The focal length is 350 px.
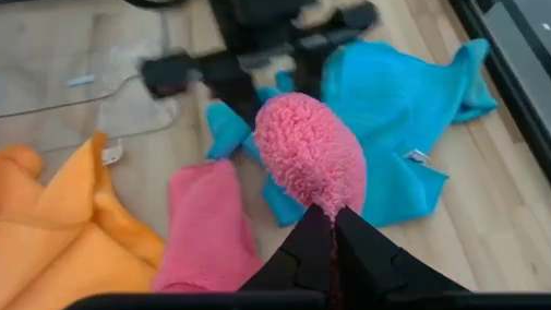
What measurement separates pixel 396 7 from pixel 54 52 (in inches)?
19.18

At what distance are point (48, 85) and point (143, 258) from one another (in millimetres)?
272

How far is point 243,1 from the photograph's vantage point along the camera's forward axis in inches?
8.78

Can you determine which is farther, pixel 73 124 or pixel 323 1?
pixel 323 1

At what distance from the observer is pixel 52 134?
0.437 meters

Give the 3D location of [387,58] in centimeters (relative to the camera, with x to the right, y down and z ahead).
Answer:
(14.9, -12.7, 45.9)

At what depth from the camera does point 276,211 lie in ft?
1.231

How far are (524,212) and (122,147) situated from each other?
1.510 feet

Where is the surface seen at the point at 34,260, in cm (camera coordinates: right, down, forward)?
(-22.2, 9.8, 34.2)

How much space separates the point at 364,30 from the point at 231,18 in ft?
0.369

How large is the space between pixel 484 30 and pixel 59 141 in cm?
56.9

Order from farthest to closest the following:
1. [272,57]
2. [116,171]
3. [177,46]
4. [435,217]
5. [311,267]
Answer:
[177,46]
[116,171]
[435,217]
[272,57]
[311,267]

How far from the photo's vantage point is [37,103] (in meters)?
0.460

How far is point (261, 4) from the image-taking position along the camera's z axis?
225 millimetres

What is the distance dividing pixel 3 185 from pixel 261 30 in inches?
12.37

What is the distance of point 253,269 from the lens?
0.985 ft

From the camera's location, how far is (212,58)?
0.275 metres

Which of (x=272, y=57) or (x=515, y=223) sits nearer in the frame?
(x=272, y=57)

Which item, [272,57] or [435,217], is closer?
[272,57]

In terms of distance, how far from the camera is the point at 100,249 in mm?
353

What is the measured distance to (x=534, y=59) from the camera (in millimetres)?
1505

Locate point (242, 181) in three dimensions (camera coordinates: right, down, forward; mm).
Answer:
(-35, 30, 401)

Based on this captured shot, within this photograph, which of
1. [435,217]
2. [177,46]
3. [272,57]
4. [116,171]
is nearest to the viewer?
[272,57]
